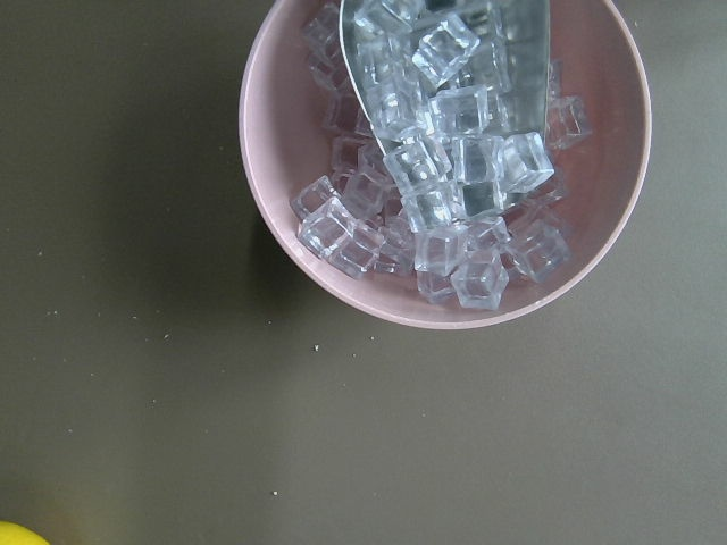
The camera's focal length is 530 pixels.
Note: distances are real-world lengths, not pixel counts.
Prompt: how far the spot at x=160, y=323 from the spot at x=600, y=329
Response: About 0.29 meters apart.

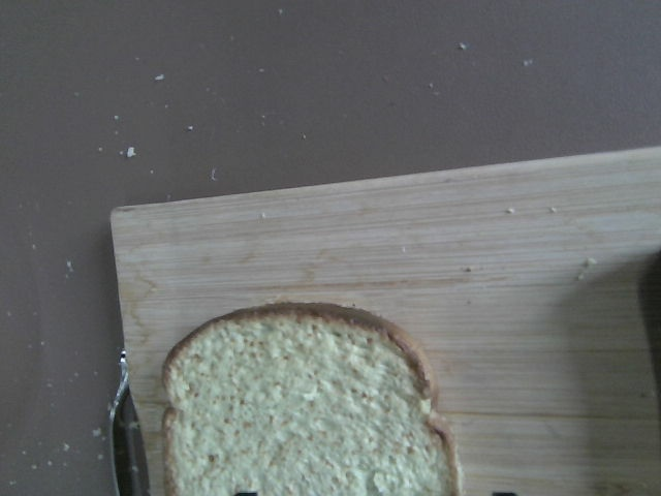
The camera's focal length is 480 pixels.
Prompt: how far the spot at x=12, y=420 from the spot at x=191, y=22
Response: About 0.23 meters apart.

